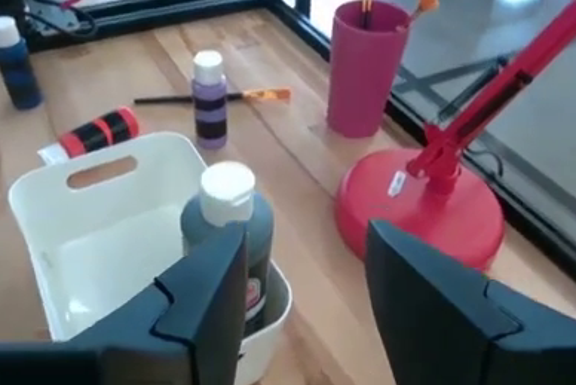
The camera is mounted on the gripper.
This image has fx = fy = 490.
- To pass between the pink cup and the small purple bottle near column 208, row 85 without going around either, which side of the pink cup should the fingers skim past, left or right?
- Left.
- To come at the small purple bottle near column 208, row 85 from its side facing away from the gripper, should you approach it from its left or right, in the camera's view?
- Left.
